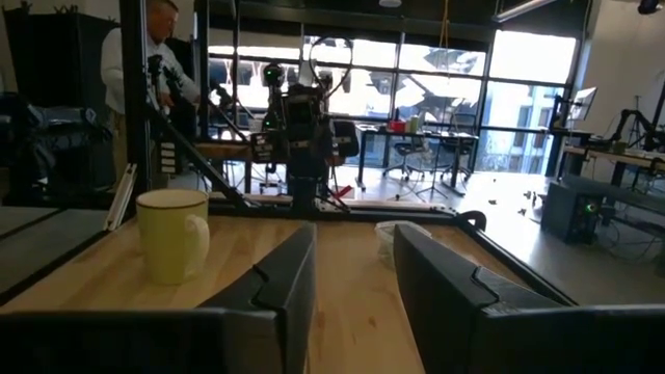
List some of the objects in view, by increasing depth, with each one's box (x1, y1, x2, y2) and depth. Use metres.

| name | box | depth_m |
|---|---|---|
| yellow mug | [136, 189, 210, 285] | 0.445 |
| black computer tower | [541, 182, 603, 244] | 3.094 |
| computer monitor | [568, 87, 597, 121] | 3.632 |
| office chair | [382, 136, 427, 181] | 4.229 |
| office chair | [440, 139, 473, 183] | 4.363 |

